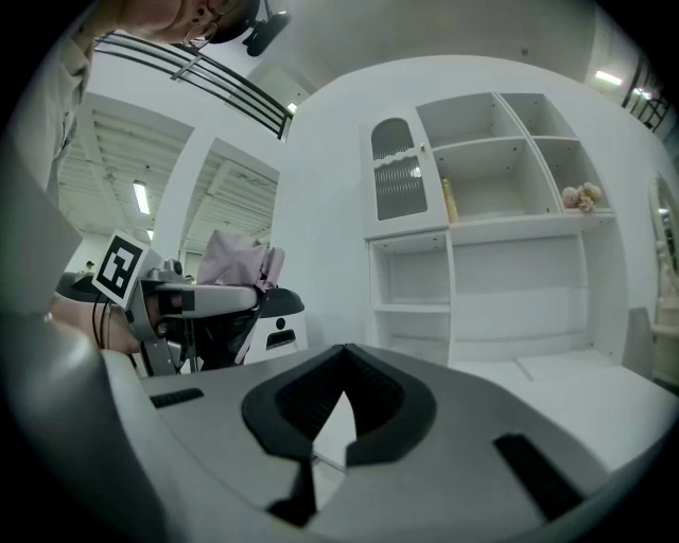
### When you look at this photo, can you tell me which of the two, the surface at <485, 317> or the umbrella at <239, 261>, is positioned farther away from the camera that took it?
the surface at <485, 317>

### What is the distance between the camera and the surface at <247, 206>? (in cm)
approx. 254.3 cm

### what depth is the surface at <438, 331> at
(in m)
approx. 0.613 m

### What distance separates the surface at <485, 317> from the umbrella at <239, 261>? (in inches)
approx. 31.9 in

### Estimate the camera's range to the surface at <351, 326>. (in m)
approx. 0.876 m

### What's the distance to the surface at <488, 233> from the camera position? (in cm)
approx. 44.5 cm

